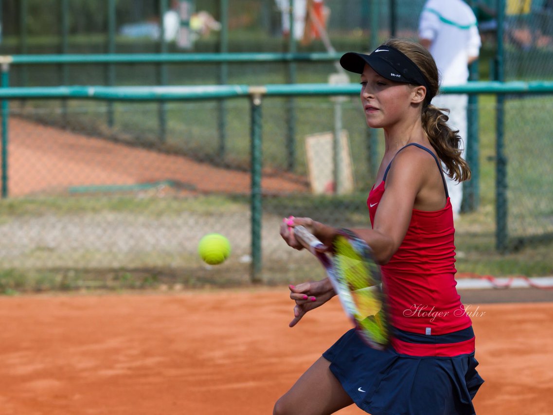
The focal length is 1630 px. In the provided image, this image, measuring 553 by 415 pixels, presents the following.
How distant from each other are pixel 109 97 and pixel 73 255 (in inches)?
96.1

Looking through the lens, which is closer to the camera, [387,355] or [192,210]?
[387,355]

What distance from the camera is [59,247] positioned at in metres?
15.9

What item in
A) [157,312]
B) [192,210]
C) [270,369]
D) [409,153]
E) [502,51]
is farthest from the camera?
[192,210]

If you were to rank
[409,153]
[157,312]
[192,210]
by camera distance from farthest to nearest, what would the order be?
[192,210] > [157,312] > [409,153]

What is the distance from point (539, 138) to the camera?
18.3 metres

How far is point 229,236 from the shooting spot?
54.7 ft

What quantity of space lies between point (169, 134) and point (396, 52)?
20637mm

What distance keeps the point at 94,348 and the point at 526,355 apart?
8.84 feet

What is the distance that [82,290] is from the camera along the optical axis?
13.3 m

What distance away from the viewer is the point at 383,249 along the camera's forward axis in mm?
4869

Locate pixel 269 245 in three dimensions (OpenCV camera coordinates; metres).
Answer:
(-0.07, 0.38, 16.20)

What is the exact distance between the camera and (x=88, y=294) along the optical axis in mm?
13105

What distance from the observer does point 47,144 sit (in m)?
25.2

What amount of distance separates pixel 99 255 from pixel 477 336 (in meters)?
5.63

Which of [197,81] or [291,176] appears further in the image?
[197,81]

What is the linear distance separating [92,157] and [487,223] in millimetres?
8477

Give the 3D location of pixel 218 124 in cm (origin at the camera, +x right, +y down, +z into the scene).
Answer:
(-88, -127, 2479)

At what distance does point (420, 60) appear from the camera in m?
5.52

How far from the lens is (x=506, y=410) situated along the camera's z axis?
27.1ft

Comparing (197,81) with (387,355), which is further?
(197,81)

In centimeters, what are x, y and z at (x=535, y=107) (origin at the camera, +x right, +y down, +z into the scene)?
(250, -96, 1569)

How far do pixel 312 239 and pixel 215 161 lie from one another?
747 inches
